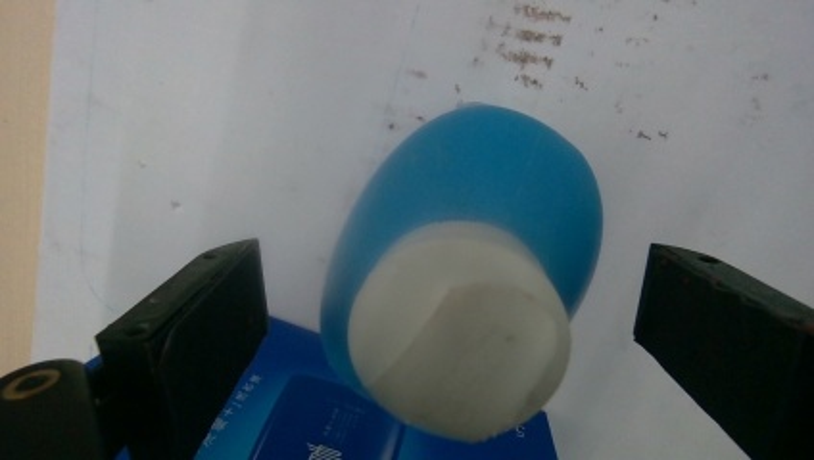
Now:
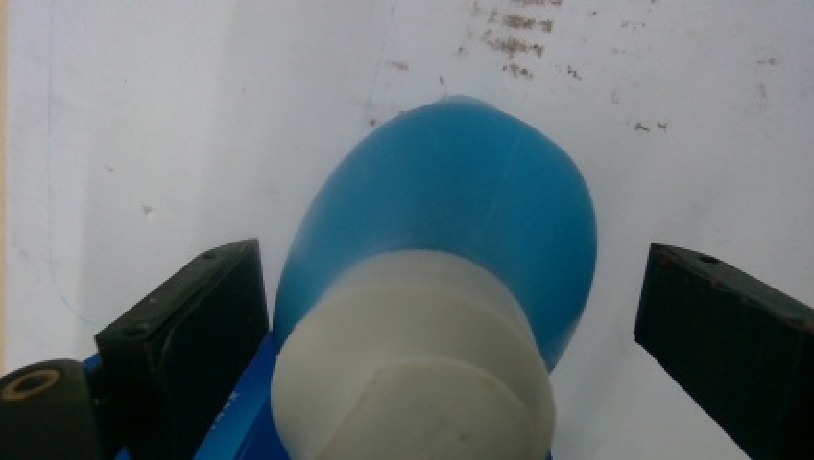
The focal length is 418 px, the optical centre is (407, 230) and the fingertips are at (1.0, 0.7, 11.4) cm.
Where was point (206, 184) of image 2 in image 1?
[232, 182]
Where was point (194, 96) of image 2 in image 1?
[224, 98]
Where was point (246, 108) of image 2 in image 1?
[272, 110]
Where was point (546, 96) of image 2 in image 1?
[554, 105]
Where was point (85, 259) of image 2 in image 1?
[114, 251]
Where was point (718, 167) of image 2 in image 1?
[715, 174]
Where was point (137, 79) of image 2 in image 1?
[171, 81]
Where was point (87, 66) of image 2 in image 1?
[125, 68]
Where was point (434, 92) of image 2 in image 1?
[451, 99]
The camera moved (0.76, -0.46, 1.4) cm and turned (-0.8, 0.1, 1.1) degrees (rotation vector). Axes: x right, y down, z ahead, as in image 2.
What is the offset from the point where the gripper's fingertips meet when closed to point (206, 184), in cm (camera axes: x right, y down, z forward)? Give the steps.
Match in image 1: (232, 182)
Lens distortion: small
Without the rotation = (232, 182) rotated by (0.8, -0.1, -1.1) degrees = (230, 179)
Disparity in x = 230 - 206 = 24 px
Pixels from centre = 230 - 407 = -177 px
Depth = (focal length · move right - pixels from centre · move ahead) / disparity = (418 · 0.76 - (-177) · 1.4) / 24 = (317.68 - (-247.8)) / 24 = 565.48 / 24 = 23.6 cm
Right of the camera = (x - centre x) · depth / focal length = (206 - 407) · 23.6 / 418 = -11.3 cm
Down from the camera = (y - centre y) · depth / focal length = (184 - 230) · 23.6 / 418 = -2.6 cm
From the fingertips = (right, down, depth) - fingertips = (-11.3, -2.6, 23.6) - (1.0, 0.7, 11.4) = (-12.3, -3.3, 12.2) cm
Is that point where the fingertips would close? no
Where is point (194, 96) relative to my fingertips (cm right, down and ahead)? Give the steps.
Match in image 1: (224, 98)
Lens distortion: small
Without the rotation = (224, 98) rotated by (0.8, -0.1, -1.1) degrees = (220, 95)
Disparity in x = 220 - 194 = 26 px
Pixels from centre = 220 - 407 = -187 px
Depth = (focal length · move right - pixels from centre · move ahead) / disparity = (418 · 0.76 - (-187) · 1.4) / 26 = (317.68 - (-261.8)) / 26 = 579.48 / 26 = 22.3 cm
Right of the camera = (x - centre x) · depth / focal length = (194 - 407) · 22.3 / 418 = -11.4 cm
Down from the camera = (y - centre y) · depth / focal length = (96 - 230) · 22.3 / 418 = -7.1 cm
From the fingertips = (right, down, depth) - fingertips = (-11.4, -7.1, 22.3) - (1.0, 0.7, 11.4) = (-12.4, -7.8, 10.9) cm
Is that point where the fingertips would close? no
